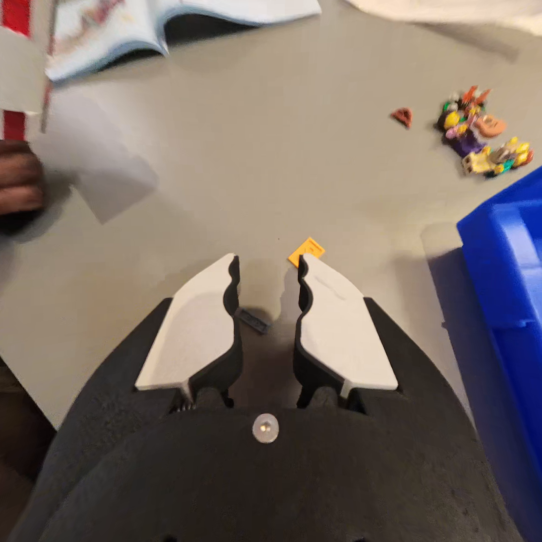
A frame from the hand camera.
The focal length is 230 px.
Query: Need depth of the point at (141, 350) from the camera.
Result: 7.2 centimetres
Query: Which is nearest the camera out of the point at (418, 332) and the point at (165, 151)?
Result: the point at (418, 332)
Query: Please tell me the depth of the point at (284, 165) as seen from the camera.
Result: 20.0 centimetres
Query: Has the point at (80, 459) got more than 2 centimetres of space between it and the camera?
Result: yes
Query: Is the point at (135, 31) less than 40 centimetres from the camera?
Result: yes
